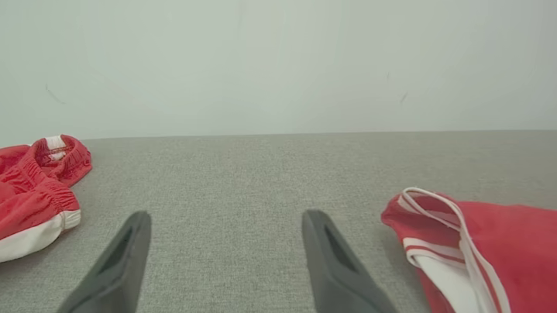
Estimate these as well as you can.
**Question:** what depth is the spot at pixel (13,132) at
Roughly is fine.
**Answer:** Depth: 614 mm.

**Question:** what depth is the spot at pixel (473,270) at
Roughly is fine.
**Answer:** Depth: 223 mm.

**Question:** what depth is the spot at pixel (260,290) at
Roughly is fine.
**Answer:** Depth: 237 mm.

